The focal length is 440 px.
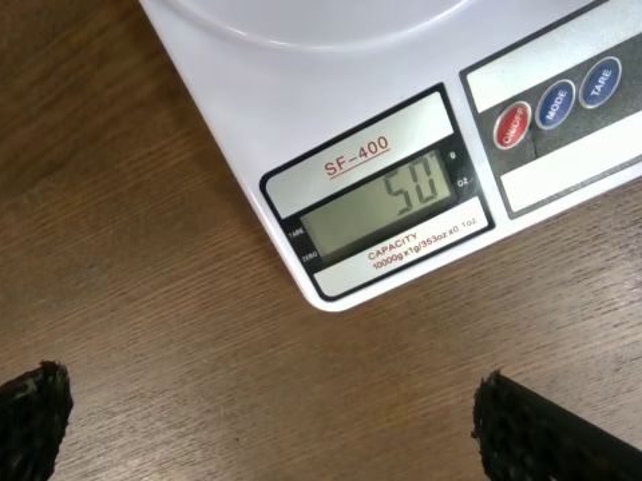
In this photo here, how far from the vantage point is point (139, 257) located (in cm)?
17.7

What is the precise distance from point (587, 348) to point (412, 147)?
0.401 ft

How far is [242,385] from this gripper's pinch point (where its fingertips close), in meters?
0.109

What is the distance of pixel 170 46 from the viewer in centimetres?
13.5

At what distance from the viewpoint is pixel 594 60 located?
145 mm

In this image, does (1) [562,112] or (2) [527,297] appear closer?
(1) [562,112]

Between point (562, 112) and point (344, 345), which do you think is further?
point (344, 345)

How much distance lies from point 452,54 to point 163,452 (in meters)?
0.210

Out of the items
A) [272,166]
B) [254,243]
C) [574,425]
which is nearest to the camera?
[574,425]

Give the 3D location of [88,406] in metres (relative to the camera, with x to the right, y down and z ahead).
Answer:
(-0.110, 0.079, 0.195)

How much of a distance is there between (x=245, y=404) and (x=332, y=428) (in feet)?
0.138

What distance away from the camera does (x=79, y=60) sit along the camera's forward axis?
0.156 m

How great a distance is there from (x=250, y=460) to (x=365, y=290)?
0.108m

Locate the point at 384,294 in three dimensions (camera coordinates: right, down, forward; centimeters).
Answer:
(2.6, 2.3, 18.6)

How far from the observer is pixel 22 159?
0.164 m

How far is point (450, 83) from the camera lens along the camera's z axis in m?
0.143

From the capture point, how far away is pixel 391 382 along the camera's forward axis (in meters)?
0.197

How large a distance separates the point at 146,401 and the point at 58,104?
135mm

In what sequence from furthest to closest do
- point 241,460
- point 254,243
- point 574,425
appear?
point 241,460 > point 254,243 > point 574,425

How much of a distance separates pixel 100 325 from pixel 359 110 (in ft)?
0.467

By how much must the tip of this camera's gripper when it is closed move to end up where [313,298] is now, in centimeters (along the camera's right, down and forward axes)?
(0.7, -1.2, 7.2)

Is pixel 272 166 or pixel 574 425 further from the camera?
pixel 272 166

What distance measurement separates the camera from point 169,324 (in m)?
0.186

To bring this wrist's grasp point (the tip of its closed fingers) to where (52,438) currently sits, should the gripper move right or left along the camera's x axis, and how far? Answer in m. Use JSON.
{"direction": "left", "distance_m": 0.045}

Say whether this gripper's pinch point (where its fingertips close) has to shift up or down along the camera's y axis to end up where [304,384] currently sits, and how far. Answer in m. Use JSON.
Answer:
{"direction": "down", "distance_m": 0.031}

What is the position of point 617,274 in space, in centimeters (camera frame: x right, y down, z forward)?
(12.0, 1.4, 18.7)

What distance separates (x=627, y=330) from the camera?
194mm
